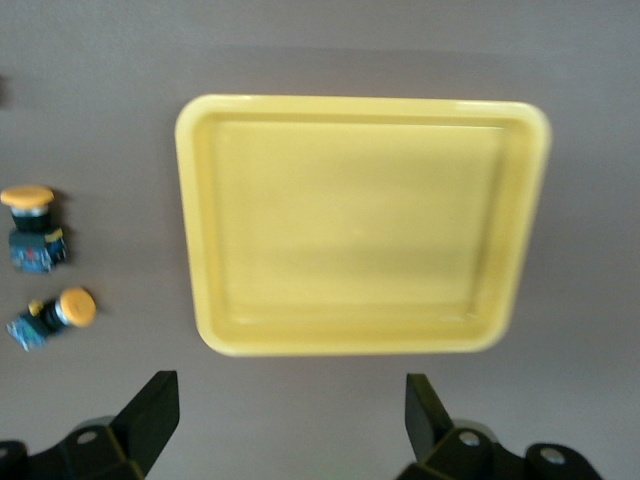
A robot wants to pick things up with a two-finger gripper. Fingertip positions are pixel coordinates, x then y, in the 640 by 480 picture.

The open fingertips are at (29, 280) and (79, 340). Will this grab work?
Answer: Yes

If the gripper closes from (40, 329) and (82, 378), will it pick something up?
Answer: No

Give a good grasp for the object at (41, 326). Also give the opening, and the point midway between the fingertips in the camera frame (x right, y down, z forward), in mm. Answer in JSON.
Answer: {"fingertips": [[36, 288], [73, 333]], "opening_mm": 61, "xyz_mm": [-282, 74, 404]}

